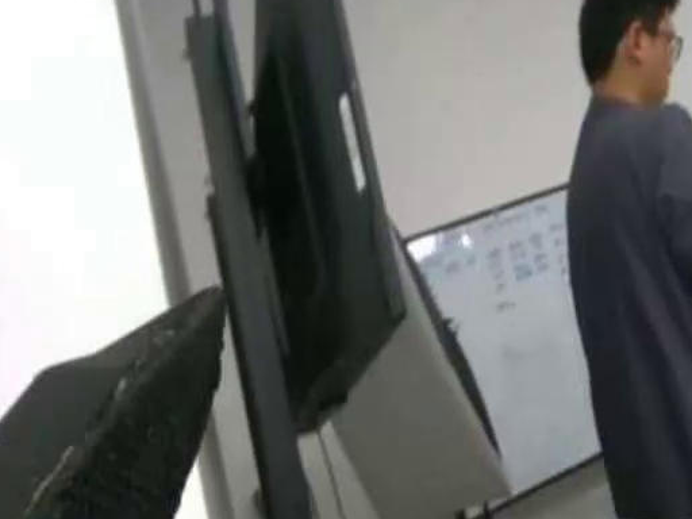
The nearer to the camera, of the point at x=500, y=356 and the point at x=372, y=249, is the point at x=372, y=249.
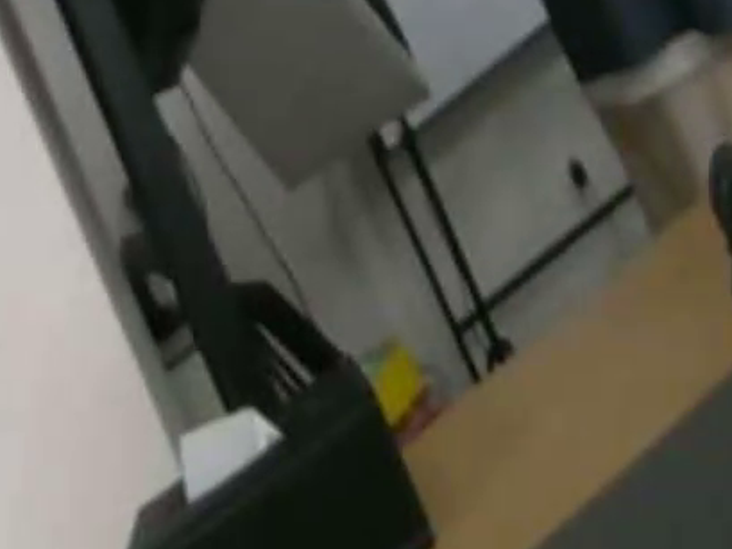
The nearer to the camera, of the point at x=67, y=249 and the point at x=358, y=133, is the point at x=67, y=249.
